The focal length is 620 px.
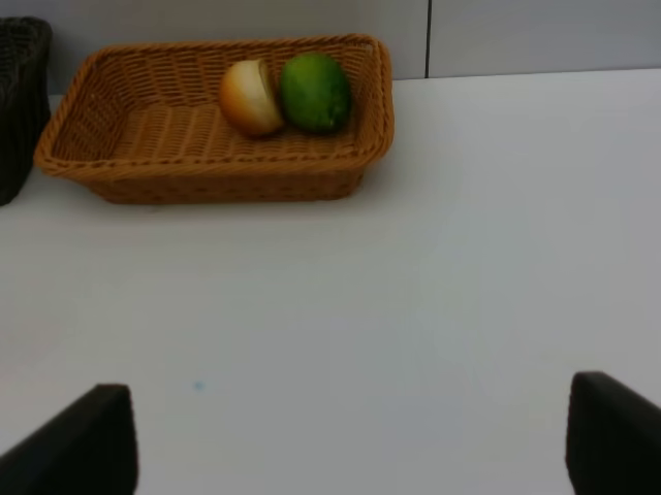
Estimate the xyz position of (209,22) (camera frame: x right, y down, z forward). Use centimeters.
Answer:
(-11.3, -21.7, 59.2)

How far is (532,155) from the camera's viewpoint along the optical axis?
53.3 centimetres

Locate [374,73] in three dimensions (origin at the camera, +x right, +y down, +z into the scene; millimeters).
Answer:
(40, -156, 549)

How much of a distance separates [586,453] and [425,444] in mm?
252

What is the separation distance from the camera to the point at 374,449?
1.190 ft

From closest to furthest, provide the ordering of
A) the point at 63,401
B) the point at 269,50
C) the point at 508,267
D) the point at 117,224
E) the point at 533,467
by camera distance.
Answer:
the point at 533,467, the point at 63,401, the point at 508,267, the point at 117,224, the point at 269,50

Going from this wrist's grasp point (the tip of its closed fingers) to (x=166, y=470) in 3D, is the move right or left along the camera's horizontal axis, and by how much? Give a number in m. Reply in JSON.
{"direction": "left", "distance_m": 0.098}

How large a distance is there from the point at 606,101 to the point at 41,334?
515 millimetres

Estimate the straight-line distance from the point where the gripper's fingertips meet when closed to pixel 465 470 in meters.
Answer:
0.26

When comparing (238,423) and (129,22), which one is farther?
(129,22)

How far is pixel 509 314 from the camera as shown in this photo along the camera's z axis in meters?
0.42

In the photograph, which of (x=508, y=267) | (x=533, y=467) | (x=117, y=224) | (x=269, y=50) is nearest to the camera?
(x=533, y=467)

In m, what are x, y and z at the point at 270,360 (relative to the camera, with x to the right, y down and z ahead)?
(-0.039, 0.072, 0.410)

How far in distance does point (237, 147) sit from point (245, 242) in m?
0.11

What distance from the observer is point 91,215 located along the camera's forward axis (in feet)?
1.72

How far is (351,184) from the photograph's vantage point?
49.1cm

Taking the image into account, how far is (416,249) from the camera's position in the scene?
46.8 cm

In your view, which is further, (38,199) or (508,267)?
(38,199)

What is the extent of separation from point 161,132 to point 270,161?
170 millimetres

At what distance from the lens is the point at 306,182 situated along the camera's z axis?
0.48 metres

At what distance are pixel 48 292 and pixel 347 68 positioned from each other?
1.059 ft

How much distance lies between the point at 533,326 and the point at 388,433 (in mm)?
123

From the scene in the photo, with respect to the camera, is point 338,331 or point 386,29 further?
point 386,29

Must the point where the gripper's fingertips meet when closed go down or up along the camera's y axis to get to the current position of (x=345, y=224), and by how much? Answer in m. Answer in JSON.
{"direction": "up", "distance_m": 0.052}

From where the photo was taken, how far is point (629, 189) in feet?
1.62

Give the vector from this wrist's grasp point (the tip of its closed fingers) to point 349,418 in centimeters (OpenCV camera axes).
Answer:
(0.8, 7.0, 25.8)

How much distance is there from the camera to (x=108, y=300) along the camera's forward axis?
0.46 m
